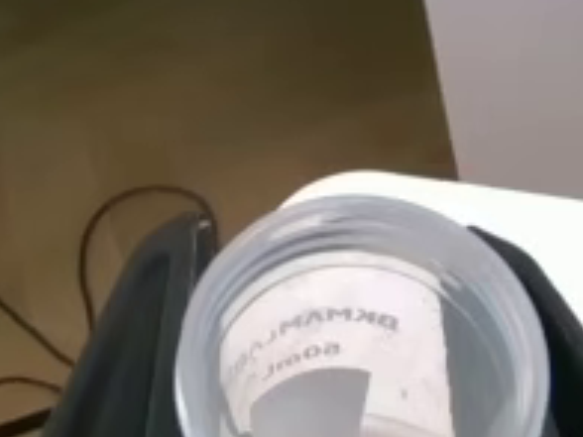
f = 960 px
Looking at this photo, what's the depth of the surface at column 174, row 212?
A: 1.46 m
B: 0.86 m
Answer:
A
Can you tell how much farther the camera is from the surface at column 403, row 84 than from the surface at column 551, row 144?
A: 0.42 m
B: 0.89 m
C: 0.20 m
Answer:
A
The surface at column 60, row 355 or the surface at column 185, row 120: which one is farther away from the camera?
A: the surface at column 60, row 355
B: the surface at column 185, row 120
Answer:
B
